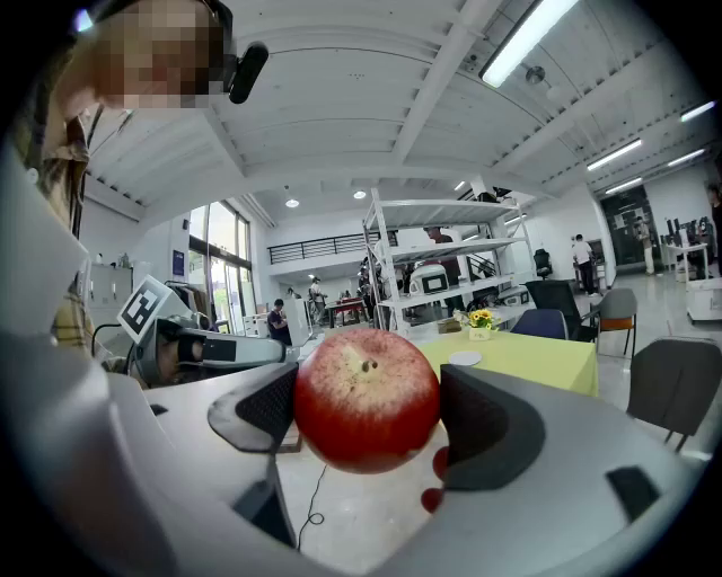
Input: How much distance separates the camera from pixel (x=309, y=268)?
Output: 6.9 m
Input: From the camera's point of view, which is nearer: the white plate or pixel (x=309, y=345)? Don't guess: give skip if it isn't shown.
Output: the white plate
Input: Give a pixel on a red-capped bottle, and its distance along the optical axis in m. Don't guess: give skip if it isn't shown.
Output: skip
